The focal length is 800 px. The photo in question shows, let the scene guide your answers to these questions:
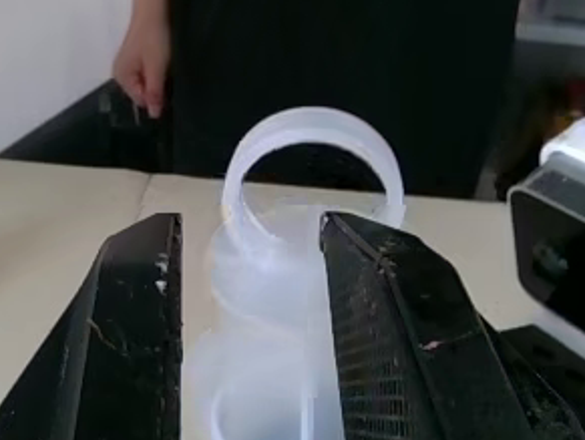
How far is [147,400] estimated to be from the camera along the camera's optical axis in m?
0.07

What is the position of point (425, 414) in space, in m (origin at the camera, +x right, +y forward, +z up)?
(0.011, 0.067, -0.016)

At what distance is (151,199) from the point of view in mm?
725

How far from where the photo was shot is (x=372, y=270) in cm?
8.5

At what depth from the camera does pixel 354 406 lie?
0.09 m

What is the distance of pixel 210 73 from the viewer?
873 millimetres

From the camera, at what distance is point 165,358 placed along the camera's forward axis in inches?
2.71

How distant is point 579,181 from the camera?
0.611 feet

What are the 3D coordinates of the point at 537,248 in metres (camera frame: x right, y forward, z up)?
(0.058, 0.202, -0.007)

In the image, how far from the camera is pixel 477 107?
91.7 cm

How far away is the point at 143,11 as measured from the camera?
0.87 meters

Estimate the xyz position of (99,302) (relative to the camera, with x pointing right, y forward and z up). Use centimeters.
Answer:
(-1.8, 7.4, -0.8)
